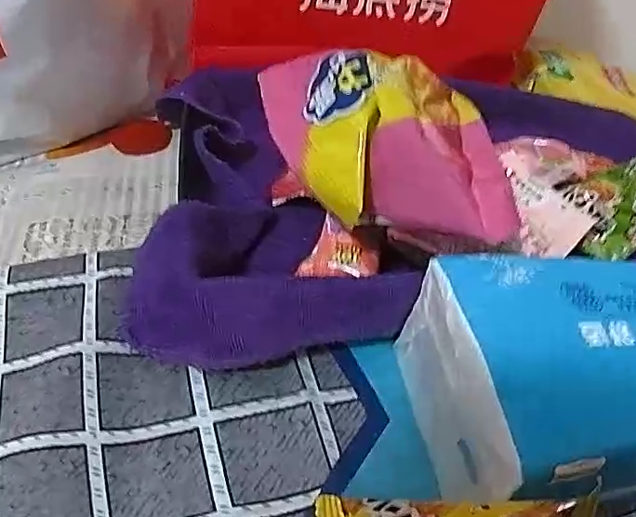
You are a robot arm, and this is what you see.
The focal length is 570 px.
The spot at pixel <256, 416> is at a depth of 7.9 in.
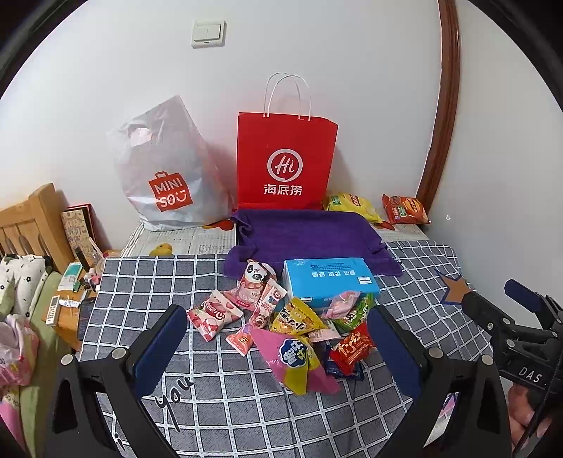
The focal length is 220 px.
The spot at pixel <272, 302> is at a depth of 12.8 in.
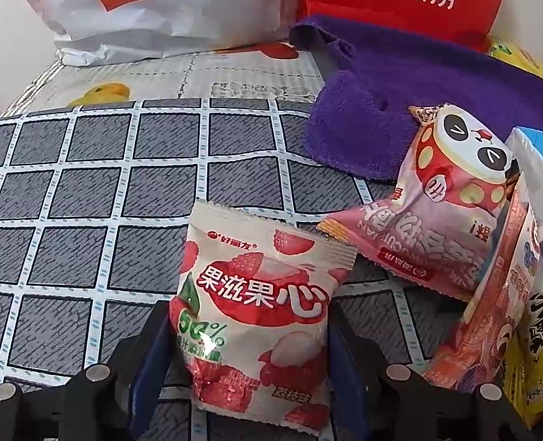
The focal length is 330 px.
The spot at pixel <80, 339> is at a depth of 4.2 in.
